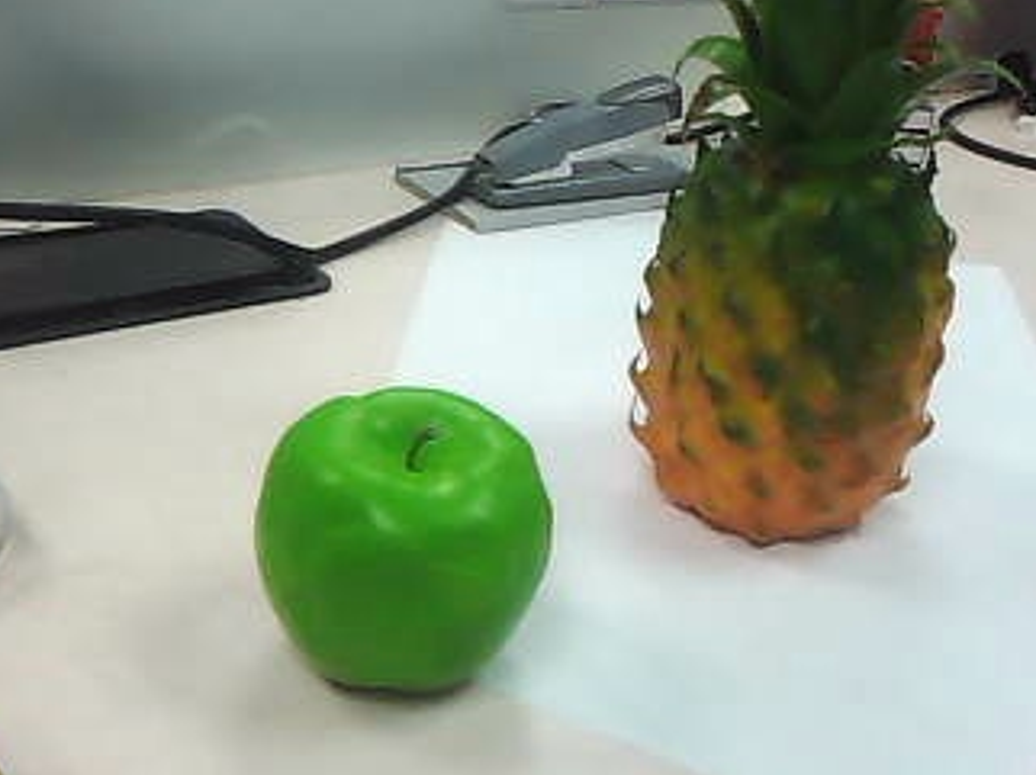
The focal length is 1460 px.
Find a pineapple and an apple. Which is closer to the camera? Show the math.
Pineapple: pixel (789, 326), depth ≈ 43.9 cm
Apple: pixel (403, 506), depth ≈ 36.1 cm
Depths: 36.1 < 43.9
Answer: apple
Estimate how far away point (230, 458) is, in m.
0.503
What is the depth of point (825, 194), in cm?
43.2
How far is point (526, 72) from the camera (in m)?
0.850
